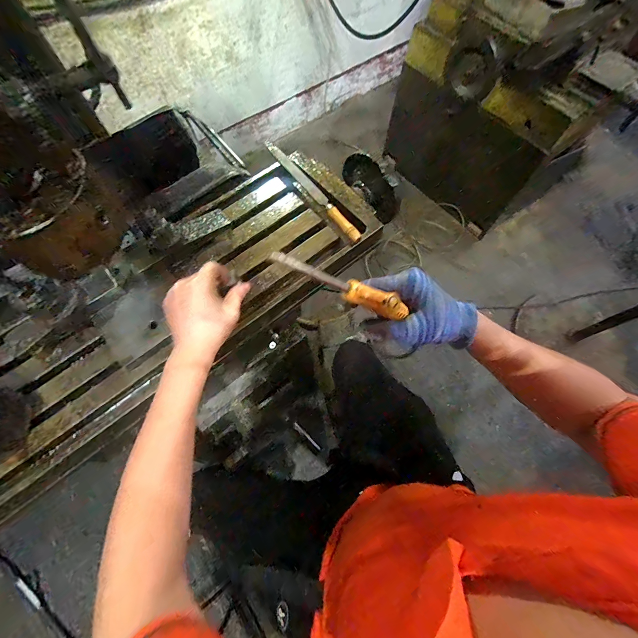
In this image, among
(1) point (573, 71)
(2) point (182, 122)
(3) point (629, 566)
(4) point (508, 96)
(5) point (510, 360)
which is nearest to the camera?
(3) point (629, 566)

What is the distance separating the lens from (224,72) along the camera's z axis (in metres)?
1.416

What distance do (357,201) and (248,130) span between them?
1.484 metres

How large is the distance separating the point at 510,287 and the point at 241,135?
1677mm

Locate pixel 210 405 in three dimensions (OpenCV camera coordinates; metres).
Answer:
(-0.205, 0.165, 0.576)

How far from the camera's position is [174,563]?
9.21 inches

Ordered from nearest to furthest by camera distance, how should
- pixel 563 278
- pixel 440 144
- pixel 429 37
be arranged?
pixel 429 37, pixel 563 278, pixel 440 144

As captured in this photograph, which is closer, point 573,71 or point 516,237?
point 573,71

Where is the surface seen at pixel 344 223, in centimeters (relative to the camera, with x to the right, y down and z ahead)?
(4.2, -15.8, 51.9)

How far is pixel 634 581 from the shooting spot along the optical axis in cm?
15.4

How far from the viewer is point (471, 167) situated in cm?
150.8

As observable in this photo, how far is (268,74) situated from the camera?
154.6 centimetres

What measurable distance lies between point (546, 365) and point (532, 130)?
1.206 metres

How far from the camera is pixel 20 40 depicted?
45.0cm

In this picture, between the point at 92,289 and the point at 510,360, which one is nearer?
the point at 510,360

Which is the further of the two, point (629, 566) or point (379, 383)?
point (379, 383)

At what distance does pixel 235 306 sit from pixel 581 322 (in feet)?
5.234

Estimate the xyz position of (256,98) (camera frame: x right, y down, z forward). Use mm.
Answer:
(-327, -1142, 1607)

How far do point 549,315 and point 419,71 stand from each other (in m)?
1.234

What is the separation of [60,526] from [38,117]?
0.607 meters

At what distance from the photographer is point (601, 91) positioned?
0.979m

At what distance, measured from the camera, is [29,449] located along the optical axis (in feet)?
1.316

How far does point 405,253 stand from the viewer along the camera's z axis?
4.974ft
